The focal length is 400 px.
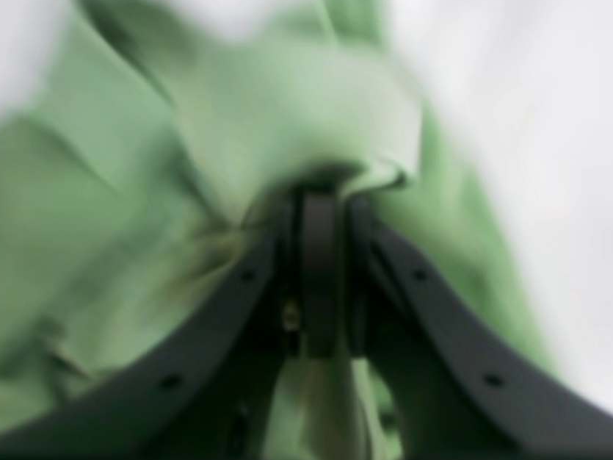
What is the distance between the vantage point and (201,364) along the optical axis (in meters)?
0.06

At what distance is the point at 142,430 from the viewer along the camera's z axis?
0.164 ft

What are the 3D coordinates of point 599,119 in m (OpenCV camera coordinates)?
(0.128, -0.048, 0.167)

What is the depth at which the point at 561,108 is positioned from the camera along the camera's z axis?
171 mm

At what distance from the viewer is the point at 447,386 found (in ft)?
0.19

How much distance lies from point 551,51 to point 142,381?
0.20 m

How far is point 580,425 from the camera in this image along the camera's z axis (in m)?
0.05

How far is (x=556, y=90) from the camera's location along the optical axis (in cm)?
17.0

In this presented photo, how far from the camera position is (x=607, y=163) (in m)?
0.17

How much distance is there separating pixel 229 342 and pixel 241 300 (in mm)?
12

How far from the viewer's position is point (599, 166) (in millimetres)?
168

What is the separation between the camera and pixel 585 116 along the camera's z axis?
0.17m

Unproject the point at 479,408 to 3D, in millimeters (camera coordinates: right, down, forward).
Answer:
(23, 23, 50)

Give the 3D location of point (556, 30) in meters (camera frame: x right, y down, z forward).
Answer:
(0.109, -0.087, 0.168)
